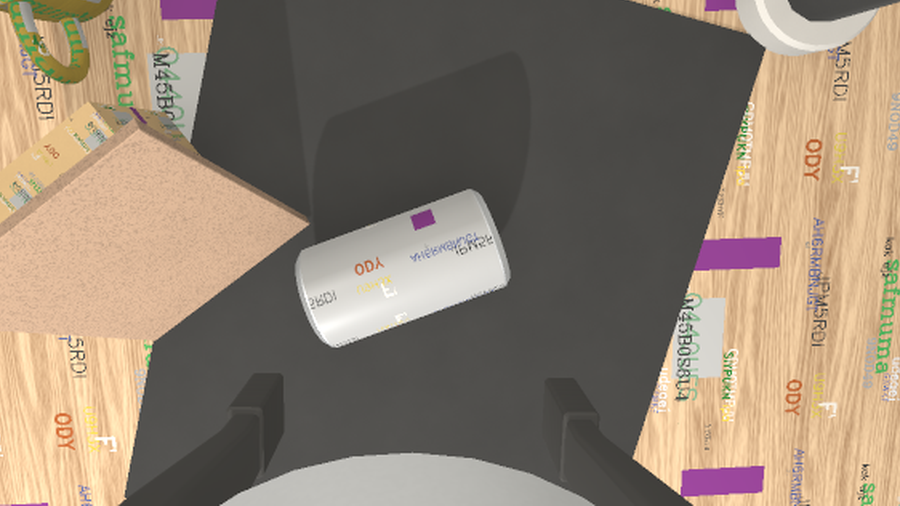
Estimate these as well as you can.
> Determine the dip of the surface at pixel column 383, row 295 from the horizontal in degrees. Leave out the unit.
7
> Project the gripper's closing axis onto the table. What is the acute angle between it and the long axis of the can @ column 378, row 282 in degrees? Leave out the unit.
21
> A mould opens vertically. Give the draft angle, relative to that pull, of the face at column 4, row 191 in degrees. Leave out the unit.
90
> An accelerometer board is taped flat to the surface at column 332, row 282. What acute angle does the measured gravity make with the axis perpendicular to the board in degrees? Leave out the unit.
23
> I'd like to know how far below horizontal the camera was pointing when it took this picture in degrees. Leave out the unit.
77
